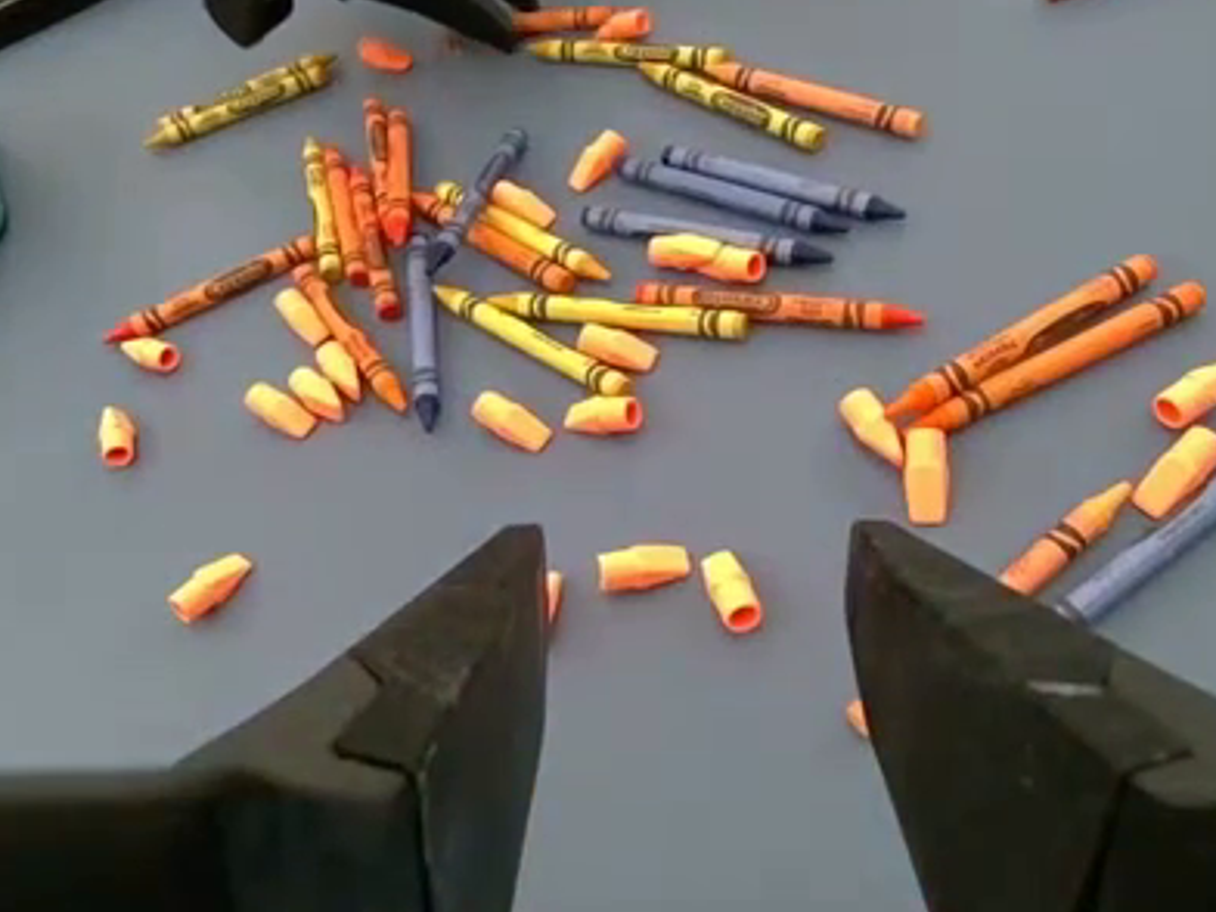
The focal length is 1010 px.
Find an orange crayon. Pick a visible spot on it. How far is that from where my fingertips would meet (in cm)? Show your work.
Where the fingertips would meet: at (704, 585), depth: about 10.9 cm
Orange crayon: at (1152, 317), depth: about 27.7 cm
Forward = object depth - fingertip depth = 27.7 - 10.9 = 16.8 cm
Right of the fingertips: about 14.0 cm
Down from the fingertips: about -4.5 cm
Distance = sqrt(forward^2 + right^2 + down^2) = sqrt(16.8^2 + 14.0^2 + (-4.5)^2) = 22.3 cm
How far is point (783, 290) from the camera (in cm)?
32.6
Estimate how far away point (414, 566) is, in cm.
30.2
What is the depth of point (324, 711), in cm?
6.6
